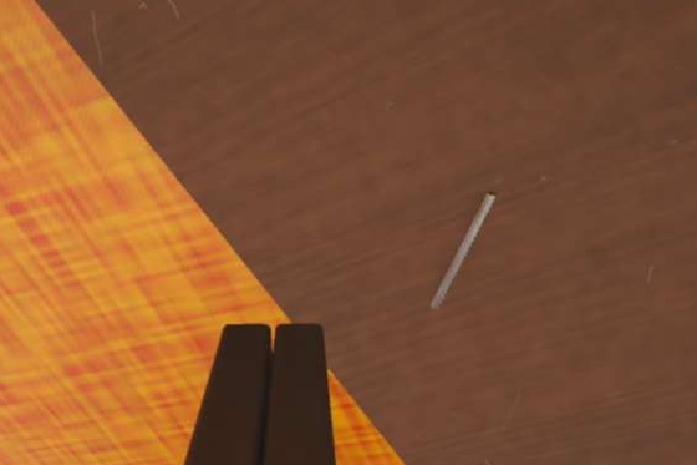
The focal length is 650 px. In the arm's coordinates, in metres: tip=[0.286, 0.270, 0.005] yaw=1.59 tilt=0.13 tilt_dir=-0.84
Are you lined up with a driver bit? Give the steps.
Driver bit: at (463, 248)
Where the gripper would land: (325, 118)
Gap right in the image ≈ 0.050 m
Gap up in the image ≈ -0.049 m
Image right, in the arm's axes = (cos(yaw), sin(yaw)) = (cos(1.59), sin(1.59)) = (-0.019, 1.000)
Image up, in the arm's axes = (-sin(yaw), cos(yaw)) = (-1.000, -0.019)
Move = gap right × image right + gap up × image up = 0.050 × (-0.019, 1.000) + (-0.049) × (-1.000, -0.019) = (0.048, 0.051) m
Target = tip + move = (0.286, 0.270) + (0.048, 0.051) = (0.334, 0.321) m
Length of the move = √(0.048² + 0.051²) = 0.070 m
Lined up (within 0.02 m)? 0.070 ≥ 0.02, so no
